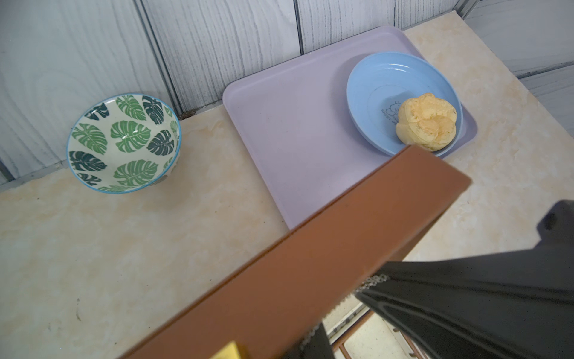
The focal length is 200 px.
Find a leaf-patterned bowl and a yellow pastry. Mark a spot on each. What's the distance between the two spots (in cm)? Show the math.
Leaf-patterned bowl: pixel (124, 140), depth: about 27.5 cm
Yellow pastry: pixel (425, 127), depth: about 30.0 cm
Offset in the image plane: about 42.9 cm
Depth offset = 30.0 - 27.5 = 2.5 cm
Distance = sqrt(offset in the image plane^2 + depth offset^2) = sqrt(42.9^2 + 2.5^2) = 43.0 cm
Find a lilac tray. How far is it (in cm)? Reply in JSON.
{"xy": [311, 153], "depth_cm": 31.4}
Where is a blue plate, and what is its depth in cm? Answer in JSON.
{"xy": [389, 77], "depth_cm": 37.0}
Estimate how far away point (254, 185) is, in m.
0.291
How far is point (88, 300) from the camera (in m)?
0.232
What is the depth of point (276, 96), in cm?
33.9
